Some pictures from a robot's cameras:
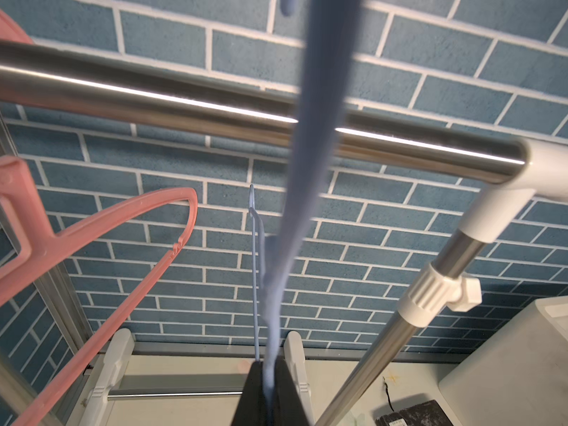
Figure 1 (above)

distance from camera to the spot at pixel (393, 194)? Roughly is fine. 38 centimetres.
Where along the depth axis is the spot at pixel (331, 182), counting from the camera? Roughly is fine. 37 centimetres.
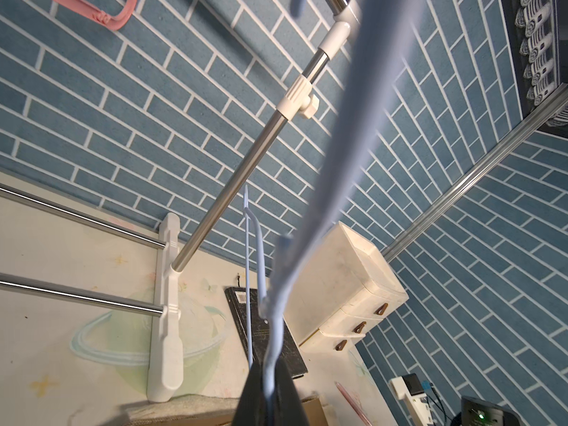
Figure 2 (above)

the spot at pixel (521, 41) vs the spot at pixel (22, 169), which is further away The spot at pixel (521, 41).
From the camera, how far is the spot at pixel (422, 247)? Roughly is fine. 88 centimetres.
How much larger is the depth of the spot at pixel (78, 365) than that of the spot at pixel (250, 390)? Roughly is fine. 20 centimetres.
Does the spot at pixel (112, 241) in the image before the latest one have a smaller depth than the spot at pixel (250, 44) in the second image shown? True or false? True.
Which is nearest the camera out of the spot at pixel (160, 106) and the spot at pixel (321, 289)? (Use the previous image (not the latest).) The spot at pixel (160, 106).
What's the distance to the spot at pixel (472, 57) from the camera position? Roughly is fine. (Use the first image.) 30 centimetres.
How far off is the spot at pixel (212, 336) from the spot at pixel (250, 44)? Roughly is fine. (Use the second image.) 52 centimetres.
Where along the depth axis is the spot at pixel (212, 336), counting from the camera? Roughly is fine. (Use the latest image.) 44 centimetres.
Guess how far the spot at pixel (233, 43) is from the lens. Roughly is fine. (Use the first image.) 27 centimetres.
